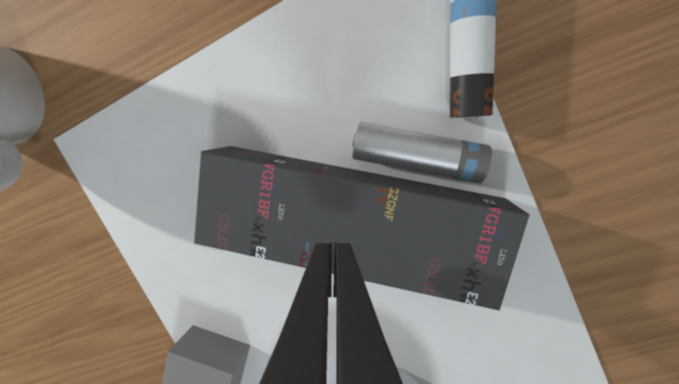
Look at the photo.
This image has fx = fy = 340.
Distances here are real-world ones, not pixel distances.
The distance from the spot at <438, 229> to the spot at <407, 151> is 4.2 cm.
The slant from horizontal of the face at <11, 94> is 84°.
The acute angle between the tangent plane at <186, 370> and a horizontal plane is 0°.
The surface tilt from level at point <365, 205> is 0°.
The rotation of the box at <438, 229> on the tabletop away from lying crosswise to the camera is 10°.
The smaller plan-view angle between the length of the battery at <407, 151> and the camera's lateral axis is 10°.
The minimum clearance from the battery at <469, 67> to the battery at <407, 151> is 1.0 cm.
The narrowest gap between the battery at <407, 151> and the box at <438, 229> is 0.7 cm.
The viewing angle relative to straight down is 14°.
